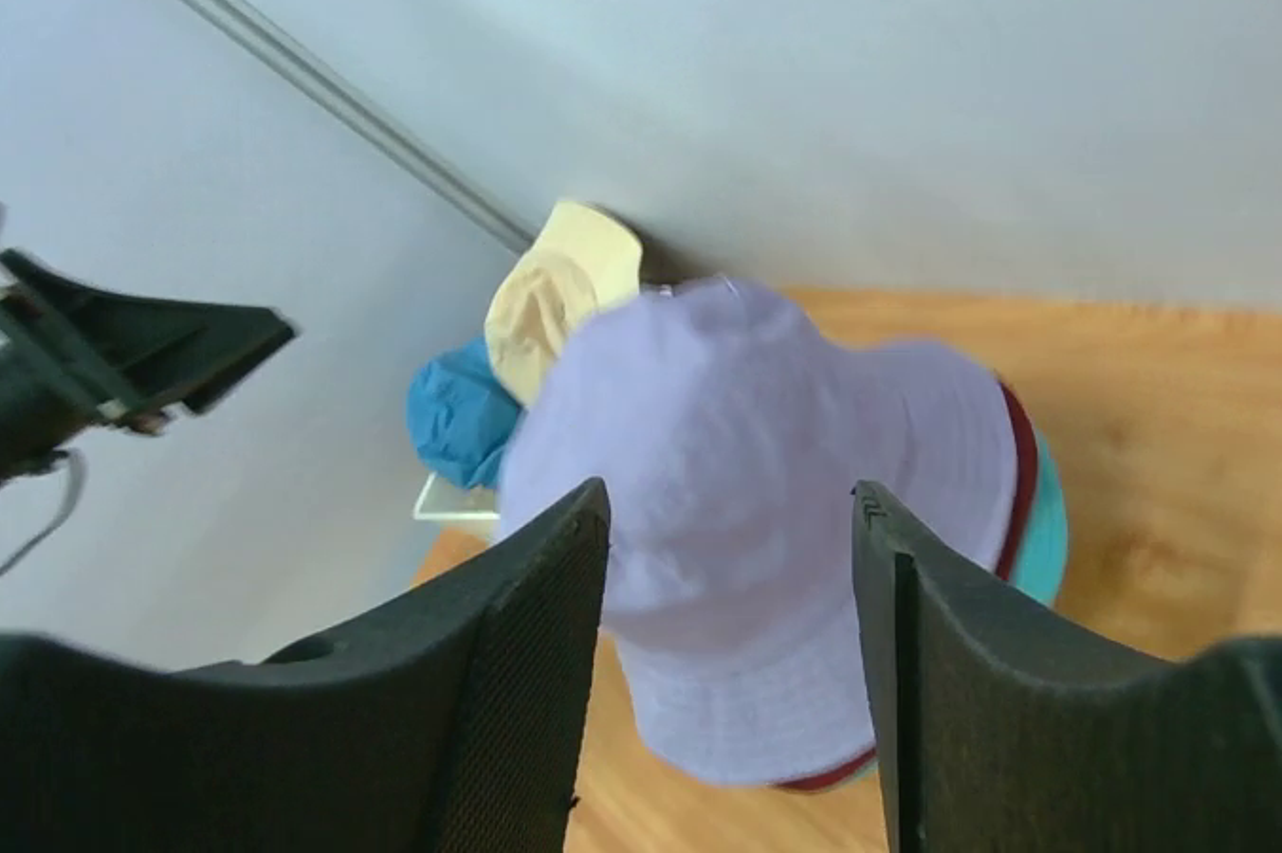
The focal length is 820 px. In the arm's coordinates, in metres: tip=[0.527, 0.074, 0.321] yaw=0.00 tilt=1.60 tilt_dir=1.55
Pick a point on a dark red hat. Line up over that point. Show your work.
Dark red hat: at (1017, 474)
Going straight down, the gripper lands at: (1202, 846)
Error right in the picture: about -0.001 m
Error up in the picture: about 0.115 m
Picture right, in the arm's axes = (cos(yaw), sin(yaw)) = (cos(0.00), sin(0.00)) = (1.000, 0.000)
Picture up, in the arm's axes = (-sin(yaw), cos(yaw)) = (0.000, 1.000)
Move = error right * picture right + error up * picture up = -0.001 * (1.000, 0.000) + 0.115 * (0.000, 1.000) = (-0.001, 0.115) m
Target = tip + move = (0.527, 0.074) + (-0.001, 0.115) = (0.526, 0.189) m
Length of the move = sqrt((-0.001)^2 + 0.115^2) = 0.115 m
Lined up already (within 0.02 m)? 0.115 >= 0.02, so no
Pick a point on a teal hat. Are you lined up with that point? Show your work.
Teal hat: at (1045, 514)
Going straight down, the gripper lands at: (1202, 846)
Error right in the picture: about 0.000 m
Error up in the picture: about 0.107 m
Picture right, in the arm's axes = (cos(yaw), sin(yaw)) = (cos(0.00), sin(0.00)) = (1.000, 0.000)
Picture up, in the arm's axes = (-sin(yaw), cos(yaw)) = (0.000, 1.000)
Move = error right * picture right + error up * picture up = 0.000 * (1.000, 0.000) + 0.107 * (0.000, 1.000) = (0.000, 0.107) m
Target = tip + move = (0.527, 0.074) + (0.000, 0.107) = (0.527, 0.181) m
Length of the move = sqrt(0.000^2 + 0.107^2) = 0.107 m
Lined up (within 0.02 m)? 0.107 >= 0.02, so no
